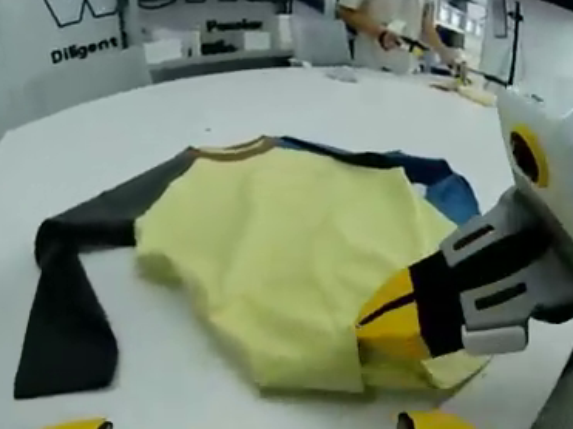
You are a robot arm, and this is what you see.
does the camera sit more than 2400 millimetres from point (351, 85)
no
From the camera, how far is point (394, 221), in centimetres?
Somewhere near 33.8 centimetres.
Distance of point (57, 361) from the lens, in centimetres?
Point (57, 361) sits about 17.5 centimetres away.
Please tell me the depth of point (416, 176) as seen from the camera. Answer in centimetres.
42.5 centimetres from the camera.
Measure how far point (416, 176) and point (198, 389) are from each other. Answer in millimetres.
Looks like 377 millimetres.
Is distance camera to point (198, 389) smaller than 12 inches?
yes
